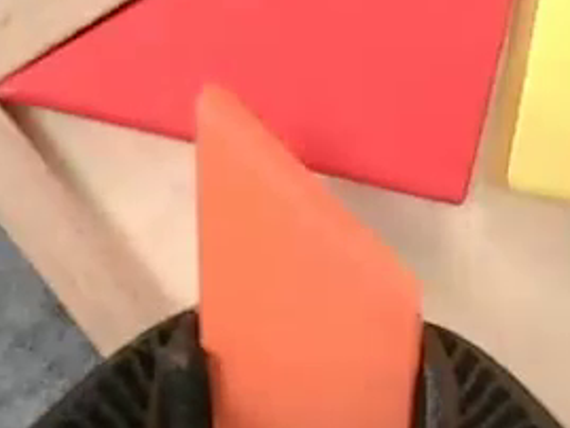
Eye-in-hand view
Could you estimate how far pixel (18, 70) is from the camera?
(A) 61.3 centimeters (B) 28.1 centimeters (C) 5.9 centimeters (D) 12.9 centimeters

(D) 12.9 centimeters

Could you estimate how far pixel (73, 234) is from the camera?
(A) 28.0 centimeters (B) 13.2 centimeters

(B) 13.2 centimeters

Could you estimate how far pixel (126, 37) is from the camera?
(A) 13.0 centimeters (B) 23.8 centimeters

(A) 13.0 centimeters

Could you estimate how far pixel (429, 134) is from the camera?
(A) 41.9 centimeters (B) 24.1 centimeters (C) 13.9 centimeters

(C) 13.9 centimeters

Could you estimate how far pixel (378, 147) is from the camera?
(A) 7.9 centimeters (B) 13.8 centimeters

(B) 13.8 centimeters

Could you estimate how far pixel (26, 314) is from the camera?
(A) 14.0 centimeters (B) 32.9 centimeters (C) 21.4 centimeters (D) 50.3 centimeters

(A) 14.0 centimeters

